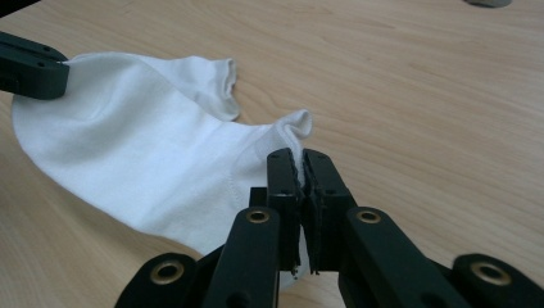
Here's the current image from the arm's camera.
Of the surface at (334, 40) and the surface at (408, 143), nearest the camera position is the surface at (408, 143).
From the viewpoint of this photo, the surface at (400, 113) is 21 cm away.
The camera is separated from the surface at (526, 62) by 24 cm.
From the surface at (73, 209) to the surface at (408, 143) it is 24 cm.
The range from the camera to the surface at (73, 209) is 19 cm.
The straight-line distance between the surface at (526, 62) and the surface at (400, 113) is 13 cm.
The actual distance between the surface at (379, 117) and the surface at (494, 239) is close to 10 cm.
